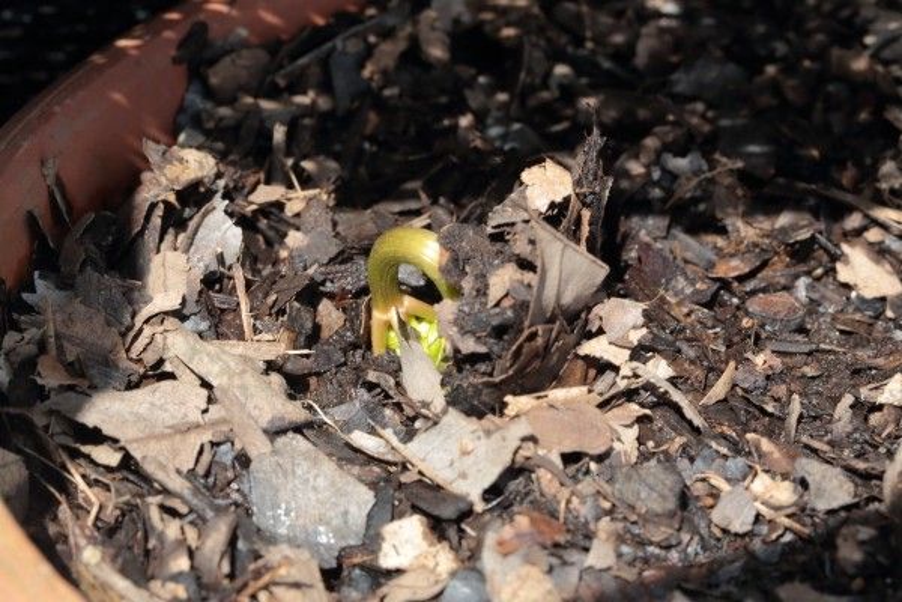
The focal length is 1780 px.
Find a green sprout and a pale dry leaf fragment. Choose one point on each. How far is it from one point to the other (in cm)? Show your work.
Green sprout: pixel (400, 301), depth ≈ 36.7 cm
Pale dry leaf fragment: pixel (146, 419), depth ≈ 34.5 cm
Difference in the image plane ≈ 5.4 cm
Depth difference = 36.7 − 34.5 = 2.2 cm
Distance = √(difference in the image plane² + depth difference²) = √(5.4² + 2.2²) = 5.8 cm
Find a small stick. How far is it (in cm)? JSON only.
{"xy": [242, 301], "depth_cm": 37.8}
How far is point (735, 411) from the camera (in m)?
0.36
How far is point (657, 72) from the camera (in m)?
0.44
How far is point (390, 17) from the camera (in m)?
0.45
